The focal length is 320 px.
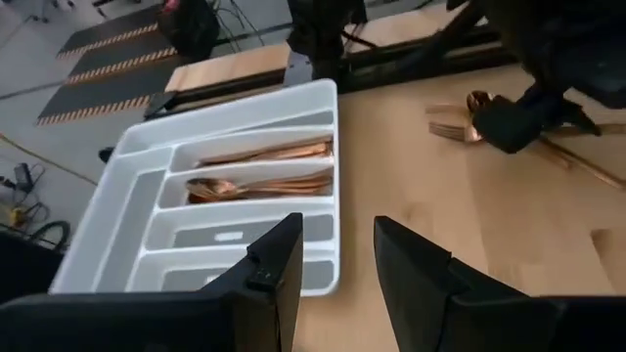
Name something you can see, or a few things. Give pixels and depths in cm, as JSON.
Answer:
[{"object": "tray", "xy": [148, 197], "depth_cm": 51.5}]

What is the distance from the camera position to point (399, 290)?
0.278 ft

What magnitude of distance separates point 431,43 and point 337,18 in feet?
0.456

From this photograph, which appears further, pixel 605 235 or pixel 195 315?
pixel 605 235

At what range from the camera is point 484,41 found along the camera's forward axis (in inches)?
18.20

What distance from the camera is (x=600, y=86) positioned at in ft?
0.763

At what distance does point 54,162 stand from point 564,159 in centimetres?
292.3

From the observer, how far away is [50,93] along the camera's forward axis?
2.977 meters

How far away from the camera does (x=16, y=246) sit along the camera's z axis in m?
1.122

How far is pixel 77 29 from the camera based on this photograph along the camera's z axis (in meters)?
3.696

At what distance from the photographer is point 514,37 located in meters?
0.267

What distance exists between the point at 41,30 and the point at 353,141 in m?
5.439

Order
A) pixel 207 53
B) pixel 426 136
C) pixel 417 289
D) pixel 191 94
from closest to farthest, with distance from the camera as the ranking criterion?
pixel 417 289, pixel 426 136, pixel 191 94, pixel 207 53

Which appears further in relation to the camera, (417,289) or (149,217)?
(149,217)

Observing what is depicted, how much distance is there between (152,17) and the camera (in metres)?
3.192

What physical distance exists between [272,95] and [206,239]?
0.234m

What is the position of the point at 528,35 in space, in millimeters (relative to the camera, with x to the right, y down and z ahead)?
(177, -119, 260)

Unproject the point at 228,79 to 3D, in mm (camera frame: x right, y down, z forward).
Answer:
(-169, -193, 613)
